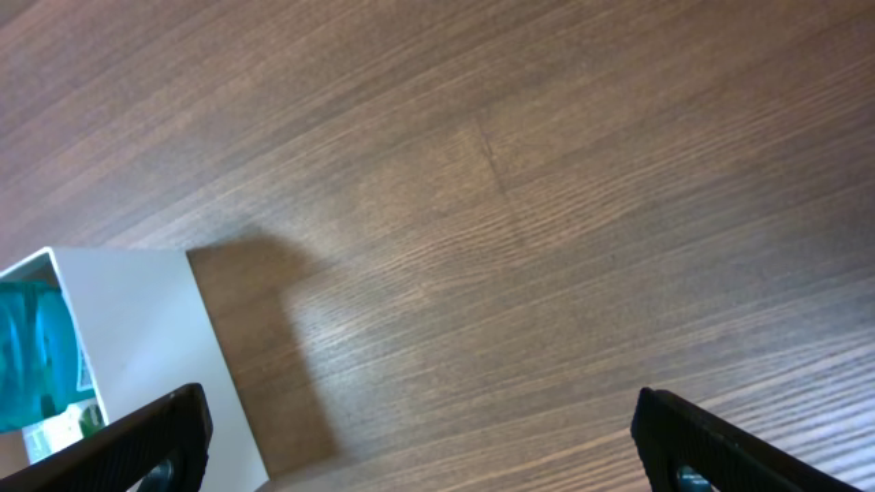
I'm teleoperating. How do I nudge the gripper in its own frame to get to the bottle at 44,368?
Left: 204 mm, down: 83 mm and forward: 109 mm
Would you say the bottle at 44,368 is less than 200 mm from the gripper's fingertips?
No
